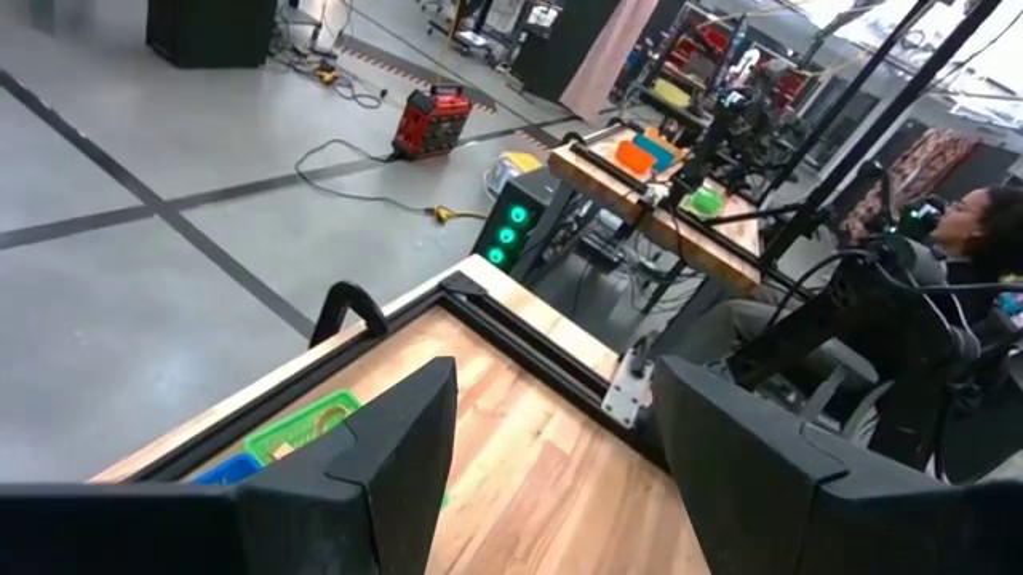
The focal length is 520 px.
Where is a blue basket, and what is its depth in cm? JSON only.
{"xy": [229, 471], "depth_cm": 40.7}
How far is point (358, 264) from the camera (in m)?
2.242
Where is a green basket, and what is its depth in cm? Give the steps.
Position in the image: (299, 428)
Edges: (251, 453), (355, 398)
Size in the image = √((355 − 251)² + (453 − 398)²) = 118 px
Real size ≈ 10.5 cm
Depth = focal length × real size ÷ size in the image = 520 × 10.5 ÷ 118 = 46.3 cm
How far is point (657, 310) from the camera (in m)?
2.810
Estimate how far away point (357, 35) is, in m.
4.675
